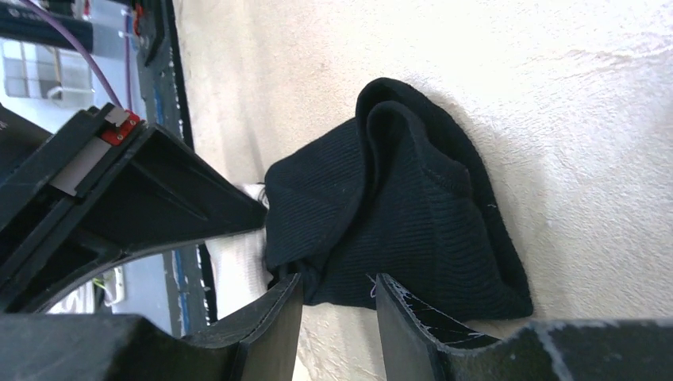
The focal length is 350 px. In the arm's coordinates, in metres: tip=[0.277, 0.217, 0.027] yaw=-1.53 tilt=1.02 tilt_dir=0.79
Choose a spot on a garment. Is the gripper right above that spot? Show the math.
Garment: at (382, 198)
Going straight down, the gripper lands at: (356, 274)
Gap right in the picture ≈ 0.013 m
Gap up in the picture ≈ 0.034 m
Picture right, in the arm's axes = (cos(yaw), sin(yaw)) = (cos(-1.53), sin(-1.53)) = (0.041, -0.999)
Picture up, in the arm's axes = (-sin(yaw), cos(yaw)) = (0.999, 0.041)
Move = gap right · picture right + gap up · picture up = 0.013 · (0.041, -0.999) + 0.034 · (0.999, 0.041) = (0.034, -0.012) m
Target = tip + move = (0.277, 0.217) + (0.034, -0.012) = (0.311, 0.205) m
Length of the move = √(0.034² + (-0.012)²) = 0.036 m
Lined up (within 0.02 m)? 0.036 ≥ 0.02, so no
